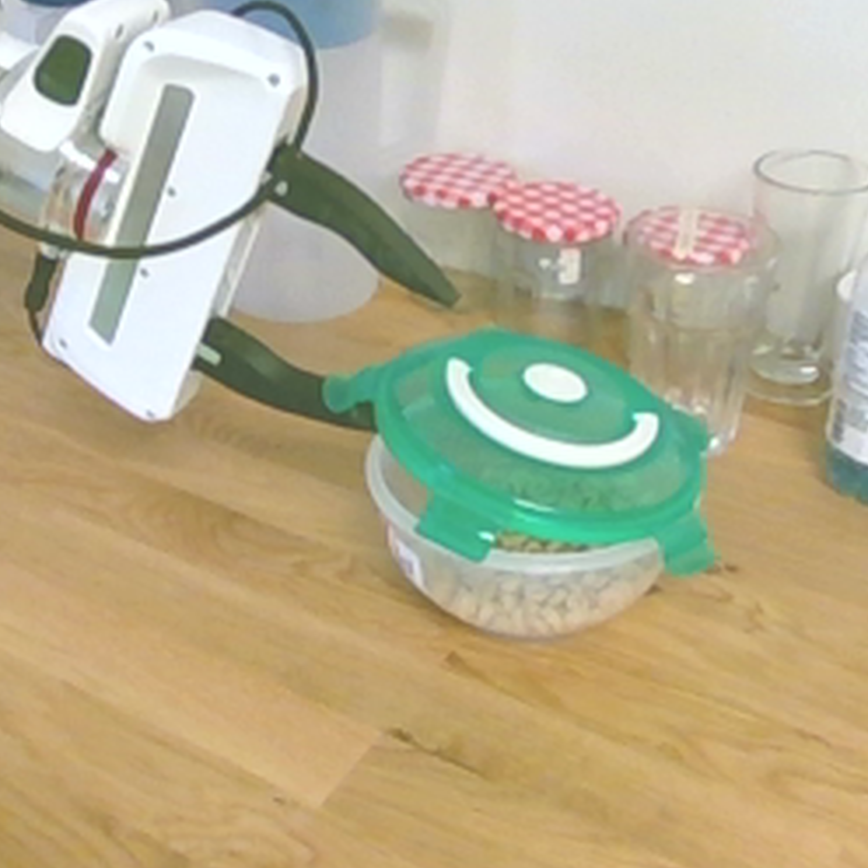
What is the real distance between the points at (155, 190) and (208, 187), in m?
0.027
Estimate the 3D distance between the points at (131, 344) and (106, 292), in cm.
2.8
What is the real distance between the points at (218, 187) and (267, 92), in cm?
5.1
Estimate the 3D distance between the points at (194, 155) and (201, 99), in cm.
2.6
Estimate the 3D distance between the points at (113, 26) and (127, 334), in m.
0.150
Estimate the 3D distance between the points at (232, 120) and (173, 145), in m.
0.033
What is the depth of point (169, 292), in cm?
63.7
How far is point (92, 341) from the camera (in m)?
0.665
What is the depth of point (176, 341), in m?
0.648
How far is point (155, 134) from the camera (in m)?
0.606
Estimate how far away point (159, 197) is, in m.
0.616
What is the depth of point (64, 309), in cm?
66.2
